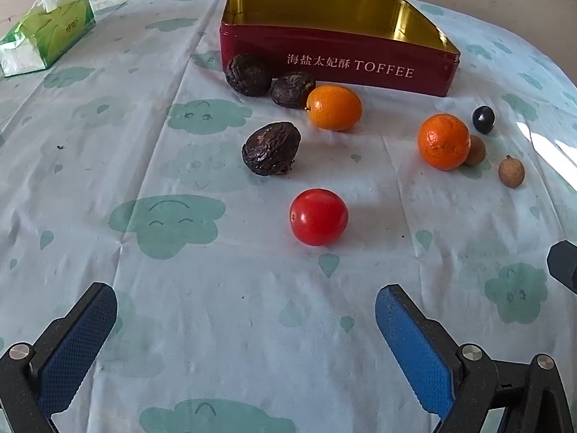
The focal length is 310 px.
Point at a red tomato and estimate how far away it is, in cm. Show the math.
Location: (318, 214)
Edge pixels: (289, 217), (348, 217)
Span in pixels = 348 - 289 = 59 px
True span ≈ 3.1 cm
Distance from the camera = focal length × true span / span in pixels = 310 × 3.1 / 59 = 16.3 cm
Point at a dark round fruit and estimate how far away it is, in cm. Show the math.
Location: (267, 152)
Edge pixels: (242, 151), (298, 146)
Span in pixels = √((298 - 242)² + (151 - 146)²) = 56 px
True span ≈ 3.5 cm
Distance from the camera = focal length × true span / span in pixels = 310 × 3.5 / 56 = 19.4 cm
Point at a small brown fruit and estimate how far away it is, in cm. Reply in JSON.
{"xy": [510, 169], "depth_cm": 17.9}
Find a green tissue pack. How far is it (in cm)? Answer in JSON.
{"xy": [61, 16], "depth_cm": 30.6}
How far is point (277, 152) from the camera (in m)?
0.176
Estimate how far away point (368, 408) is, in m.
0.111
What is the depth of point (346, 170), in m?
0.199
